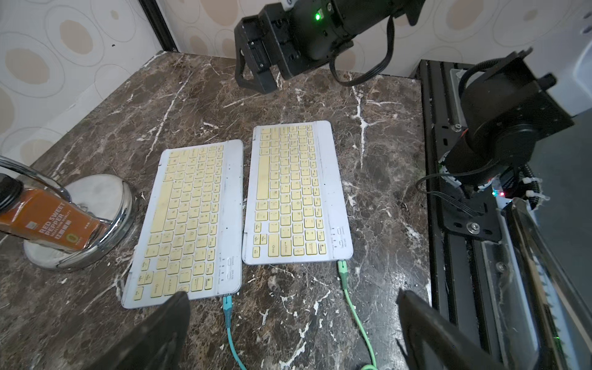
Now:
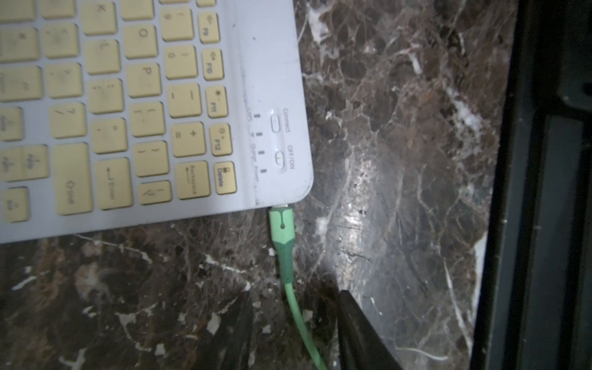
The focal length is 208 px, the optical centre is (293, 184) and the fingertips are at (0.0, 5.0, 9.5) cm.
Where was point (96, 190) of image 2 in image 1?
[281, 249]
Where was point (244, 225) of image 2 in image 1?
[328, 267]
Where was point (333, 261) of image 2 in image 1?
[363, 285]
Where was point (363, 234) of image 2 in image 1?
[374, 275]
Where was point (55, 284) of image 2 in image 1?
[261, 282]
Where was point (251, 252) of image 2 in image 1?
[330, 278]
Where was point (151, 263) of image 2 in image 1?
[294, 278]
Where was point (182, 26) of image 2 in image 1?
[309, 201]
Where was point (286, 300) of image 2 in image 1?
[345, 299]
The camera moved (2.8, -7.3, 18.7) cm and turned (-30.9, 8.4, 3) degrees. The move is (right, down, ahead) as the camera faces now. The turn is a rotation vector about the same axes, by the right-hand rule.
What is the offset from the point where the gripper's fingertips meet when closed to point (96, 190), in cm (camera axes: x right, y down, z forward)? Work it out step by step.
Match in image 1: (281, 249)
Lens distortion: small
Without the rotation = (281, 249) rotated by (30.9, -8.4, -3) degrees = (250, 135)
Disparity in x = 250 - 96 = 154 px
Pixels from centre = 250 - 293 = -43 px
Depth = (focal length * move right - pixels from centre * move ahead) / disparity = (208 * 2.8 - (-43) * 18.7) / 154 = (582.4 - (-804.1)) / 154 = 1386.5 / 154 = 9.0 cm
Right of the camera = (x - centre x) * depth / focal length = (96 - 293) * 9.0 / 208 = -8.5 cm
Down from the camera = (y - centre y) * depth / focal length = (190 - 184) * 9.0 / 208 = 0.3 cm
From the fingertips = (right, down, depth) - fingertips = (-8.5, 0.3, 9.0) - (0.0, 5.0, 9.5) = (-8.5, -4.7, -0.5) cm
Between the fingers? no
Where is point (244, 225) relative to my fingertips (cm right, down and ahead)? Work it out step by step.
Match in image 1: (328, 267)
Lens distortion: small, but non-square pixels can throw off triangulation
Estimated depth ~ 10.0 cm
Right of the camera ~ -2.4 cm
Down from the camera ~ 1.8 cm
From the fingertips = (right, down, depth) - fingertips = (-2.4, 1.8, 10.0) - (0.0, 5.0, 9.5) = (-2.4, -3.2, 0.5) cm
Between the fingers? no
